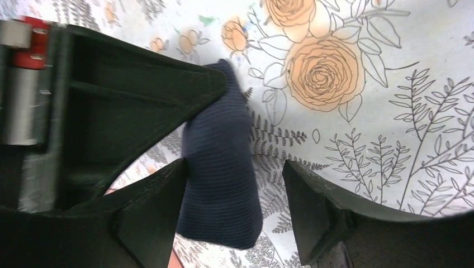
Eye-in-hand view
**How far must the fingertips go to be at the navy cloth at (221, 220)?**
3.3 centimetres

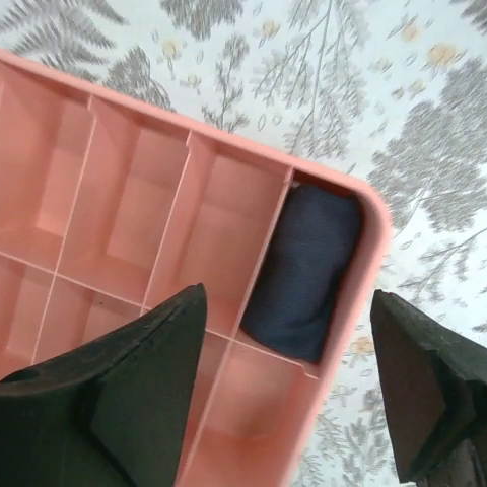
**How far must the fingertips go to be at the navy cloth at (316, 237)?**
11.9 centimetres

